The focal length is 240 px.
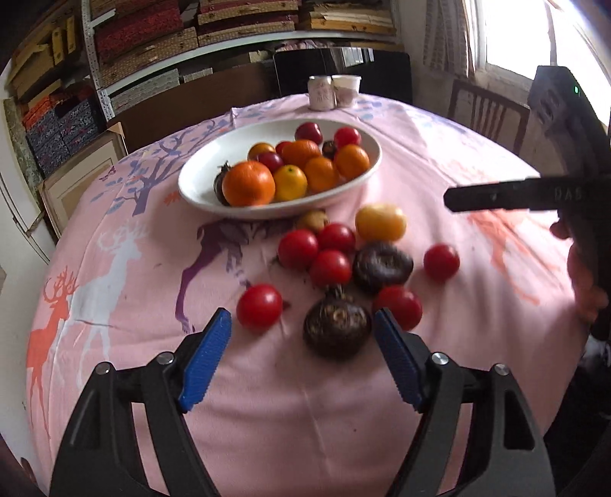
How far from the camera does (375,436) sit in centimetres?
9.5

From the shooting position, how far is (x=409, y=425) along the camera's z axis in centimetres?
9.5

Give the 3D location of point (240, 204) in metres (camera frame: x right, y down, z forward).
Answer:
(-0.052, -0.040, 0.191)

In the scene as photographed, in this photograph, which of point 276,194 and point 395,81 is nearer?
point 276,194

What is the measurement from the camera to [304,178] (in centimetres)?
21.7

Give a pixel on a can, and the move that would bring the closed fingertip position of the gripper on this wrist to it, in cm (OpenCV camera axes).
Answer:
[319,92], offset (4.2, -41.8, 34.2)

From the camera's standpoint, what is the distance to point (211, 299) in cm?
17.5

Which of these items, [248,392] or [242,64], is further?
[242,64]

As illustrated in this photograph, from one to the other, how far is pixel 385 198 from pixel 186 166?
0.834 ft

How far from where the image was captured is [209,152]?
312 mm

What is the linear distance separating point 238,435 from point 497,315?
19.6cm

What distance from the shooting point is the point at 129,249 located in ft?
0.75

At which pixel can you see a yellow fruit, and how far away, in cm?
(379, 221), 17.2 cm

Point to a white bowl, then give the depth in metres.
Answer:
[199, 183], 0.270 metres

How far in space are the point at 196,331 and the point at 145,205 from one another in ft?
0.80

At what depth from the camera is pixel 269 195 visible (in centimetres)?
19.7

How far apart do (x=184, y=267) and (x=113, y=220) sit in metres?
0.21

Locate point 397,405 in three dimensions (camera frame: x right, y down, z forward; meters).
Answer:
(0.055, 0.088, 0.106)

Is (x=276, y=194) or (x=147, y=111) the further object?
(x=147, y=111)

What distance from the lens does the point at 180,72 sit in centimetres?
86.6

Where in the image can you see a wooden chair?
(485, 111)

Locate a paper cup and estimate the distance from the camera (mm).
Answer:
(346, 89), 472 mm
